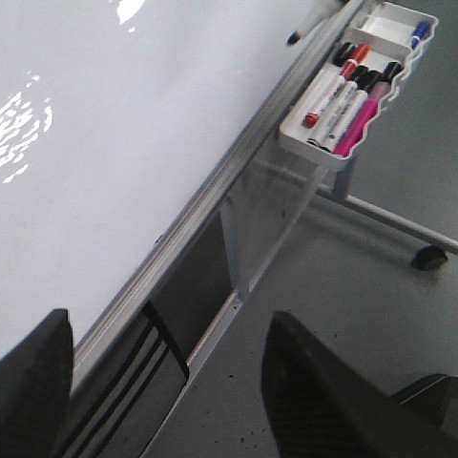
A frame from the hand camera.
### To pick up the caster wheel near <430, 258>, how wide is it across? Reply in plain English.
To fit around the caster wheel near <430, 258>, the fingers should spread 7.4 cm.

